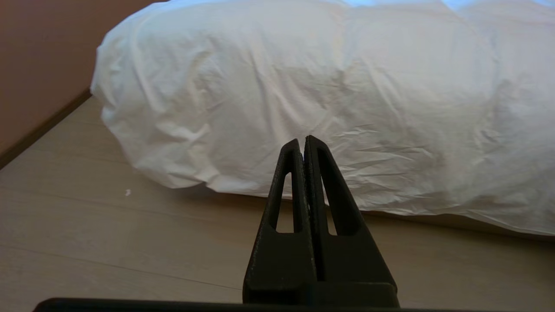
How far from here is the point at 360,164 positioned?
678mm

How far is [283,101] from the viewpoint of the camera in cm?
64.2

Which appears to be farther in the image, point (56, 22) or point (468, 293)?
point (56, 22)

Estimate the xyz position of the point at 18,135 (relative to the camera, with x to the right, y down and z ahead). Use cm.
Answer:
(-103.8, -8.4, 114.2)

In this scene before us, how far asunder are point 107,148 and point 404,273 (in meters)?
1.22

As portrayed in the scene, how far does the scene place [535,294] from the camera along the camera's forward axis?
822 mm

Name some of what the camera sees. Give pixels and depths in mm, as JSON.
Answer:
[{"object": "duvet", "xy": [303, 87], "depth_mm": 630}]

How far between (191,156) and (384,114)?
0.47 meters

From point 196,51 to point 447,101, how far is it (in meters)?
0.55

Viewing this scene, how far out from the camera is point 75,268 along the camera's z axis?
0.82m

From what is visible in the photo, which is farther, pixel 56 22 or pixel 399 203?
pixel 56 22

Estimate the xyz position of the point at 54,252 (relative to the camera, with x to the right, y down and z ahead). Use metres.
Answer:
(-0.673, 0.293, 0.853)

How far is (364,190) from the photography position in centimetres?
71.8

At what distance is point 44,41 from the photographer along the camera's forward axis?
3.919 feet

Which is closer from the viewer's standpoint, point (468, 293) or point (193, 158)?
point (193, 158)

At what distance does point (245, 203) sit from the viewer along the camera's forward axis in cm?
101.3

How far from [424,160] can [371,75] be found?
0.730 ft

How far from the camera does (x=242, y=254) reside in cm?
87.2
